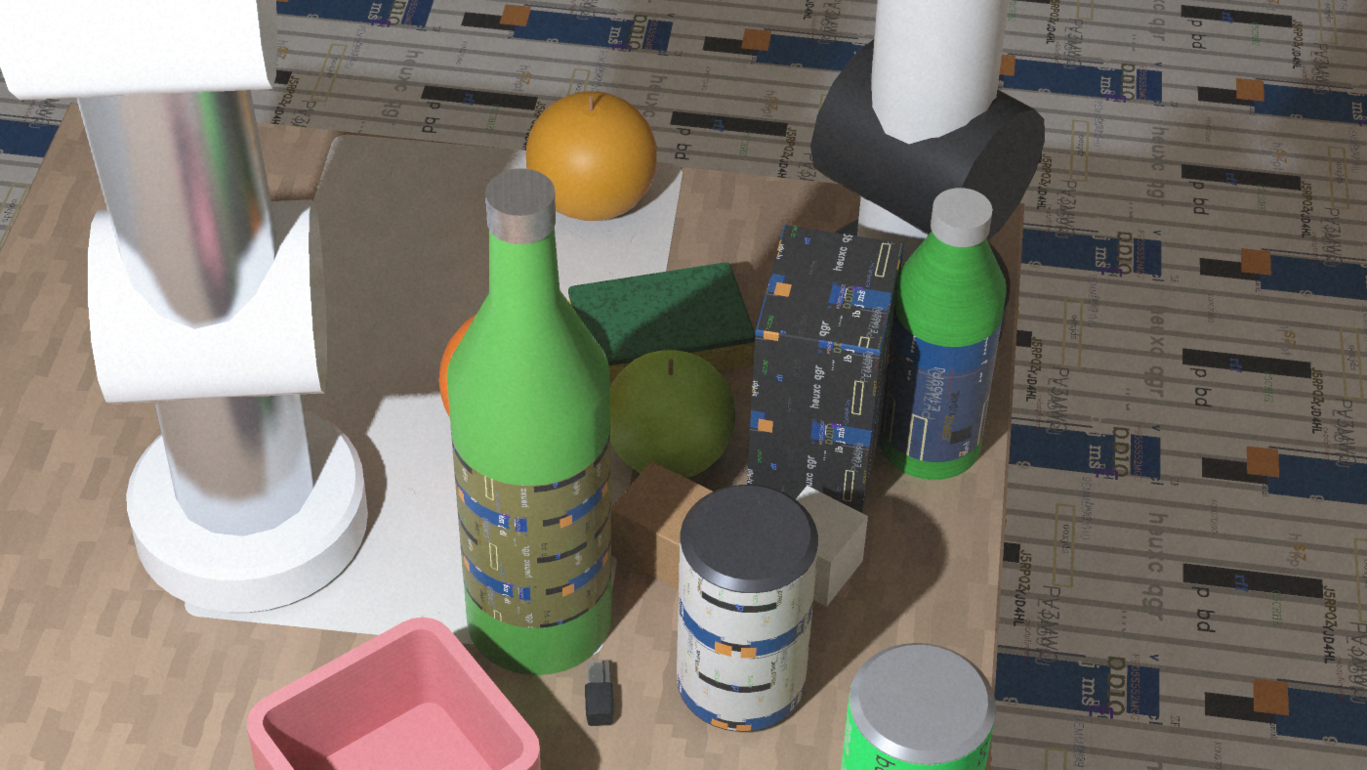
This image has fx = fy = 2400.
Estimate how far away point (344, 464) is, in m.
1.28
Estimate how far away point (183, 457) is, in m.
1.21
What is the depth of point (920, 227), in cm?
129.4
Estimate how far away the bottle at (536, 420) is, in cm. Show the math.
Real size ~ 7.4 cm
Edges: (450, 422), (610, 420)
Apparent size = sqrt((610 - 450)**2 + (422 - 420)**2) = 160 px
Distance from the camera = focal length * real size / apparent size = 2400 * 7.4 / 160 = 111.0 cm
